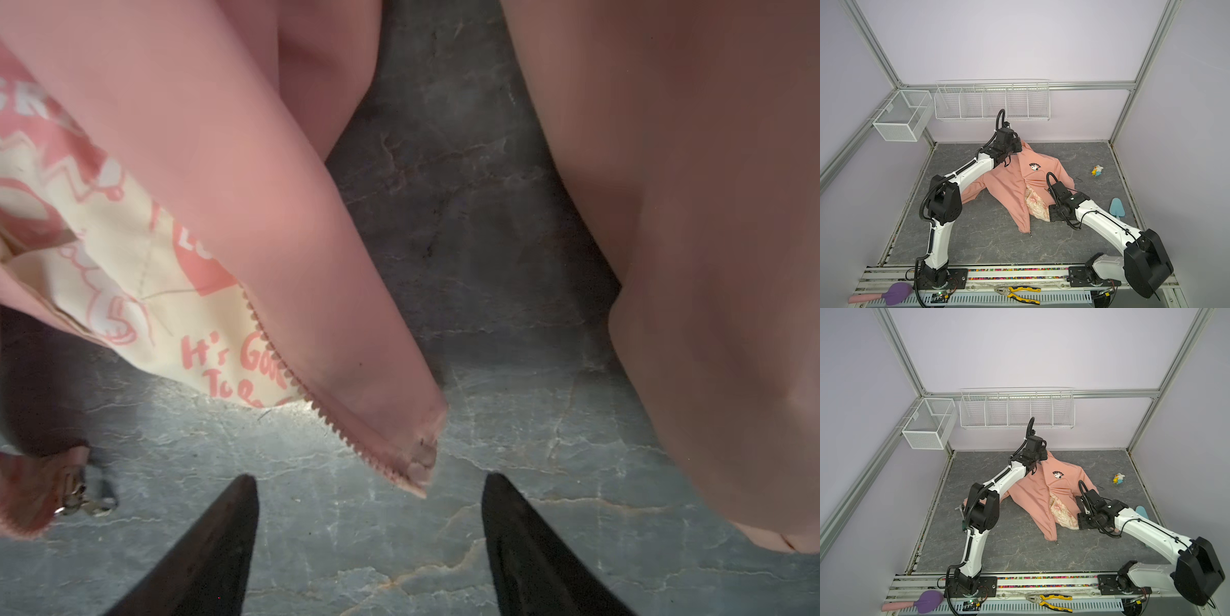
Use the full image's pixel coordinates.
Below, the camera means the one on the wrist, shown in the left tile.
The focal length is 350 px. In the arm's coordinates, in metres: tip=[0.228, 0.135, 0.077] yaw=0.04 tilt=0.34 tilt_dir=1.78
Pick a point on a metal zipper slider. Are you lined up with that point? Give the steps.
Metal zipper slider: at (82, 498)
Spot straight below the gripper: (373, 394)
Gap right in the image: about -0.135 m
Gap up in the image: about -0.046 m
Image right, in the arm's axes = (cos(yaw), sin(yaw)) = (cos(0.04), sin(0.04)) = (0.999, 0.040)
Image up, in the arm's axes = (-sin(yaw), cos(yaw)) = (-0.040, 0.999)
Move = gap right * image right + gap up * image up = -0.135 * (0.999, 0.040) + (-0.046) * (-0.040, 0.999) = (-0.133, -0.051) m
Goal = tip + move = (0.228, 0.135) + (-0.133, -0.051) = (0.095, 0.084) m
Length of the move = sqrt((-0.133)^2 + (-0.051)^2) = 0.142 m
Lined up (within 0.02 m)? 0.142 >= 0.02, so no
